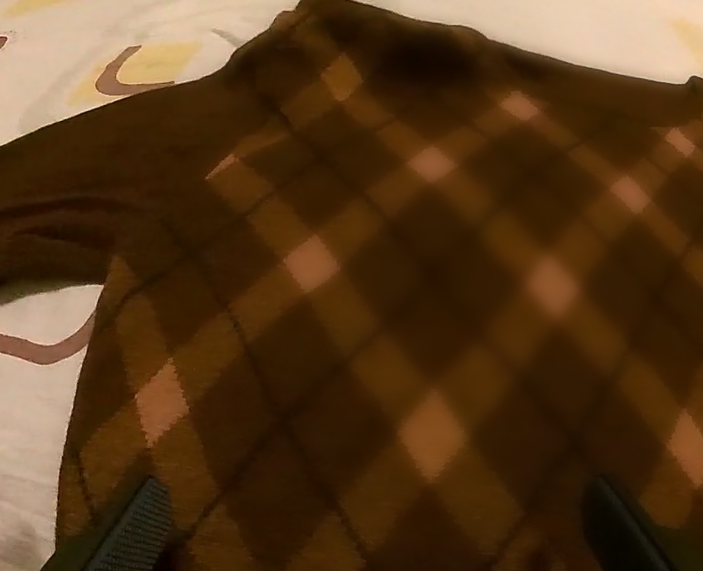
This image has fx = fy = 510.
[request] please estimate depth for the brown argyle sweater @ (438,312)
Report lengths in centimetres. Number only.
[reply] 16.5
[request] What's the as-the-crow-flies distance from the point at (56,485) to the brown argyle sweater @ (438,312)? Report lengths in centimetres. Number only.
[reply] 13.9
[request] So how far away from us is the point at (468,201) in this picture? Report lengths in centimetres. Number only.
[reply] 19.6
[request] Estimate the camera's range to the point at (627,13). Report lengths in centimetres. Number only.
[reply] 36.3
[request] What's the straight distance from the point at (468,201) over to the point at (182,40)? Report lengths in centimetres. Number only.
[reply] 25.0
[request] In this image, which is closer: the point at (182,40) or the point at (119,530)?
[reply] point at (119,530)
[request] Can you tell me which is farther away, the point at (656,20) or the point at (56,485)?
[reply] point at (656,20)
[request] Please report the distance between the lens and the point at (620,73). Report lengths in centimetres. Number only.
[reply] 28.4
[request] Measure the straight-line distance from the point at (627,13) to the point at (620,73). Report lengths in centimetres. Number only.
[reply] 14.9
